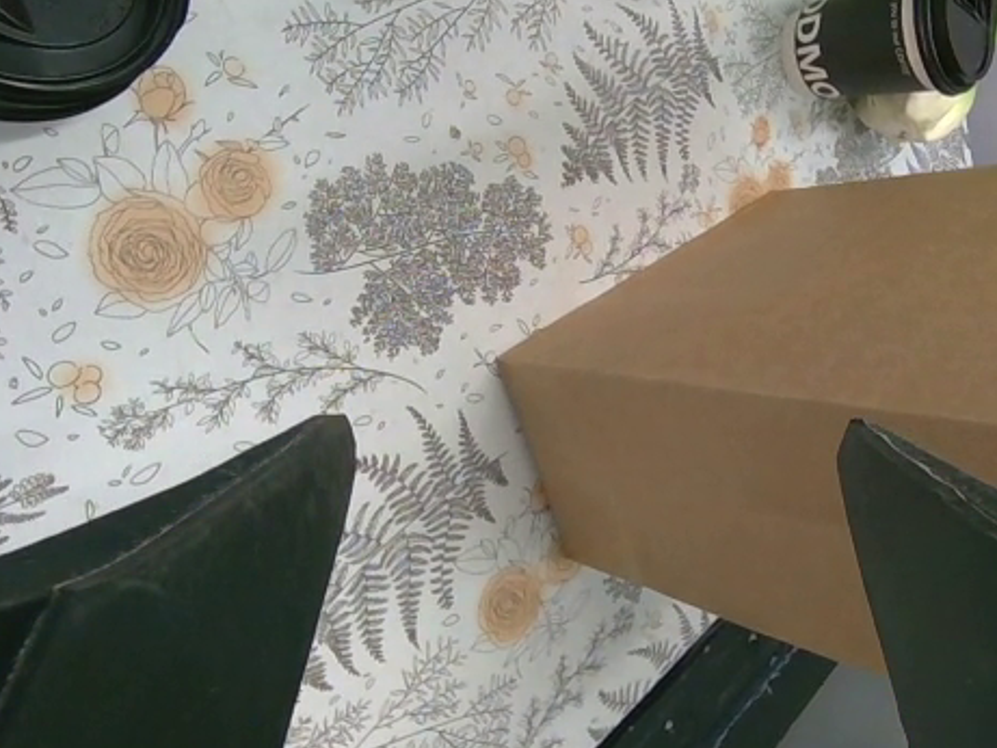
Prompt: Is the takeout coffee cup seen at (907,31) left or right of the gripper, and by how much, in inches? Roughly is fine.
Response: It comes to 7 in right.

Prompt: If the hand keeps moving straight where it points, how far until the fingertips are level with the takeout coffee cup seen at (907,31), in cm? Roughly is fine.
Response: About 38 cm along the axis.

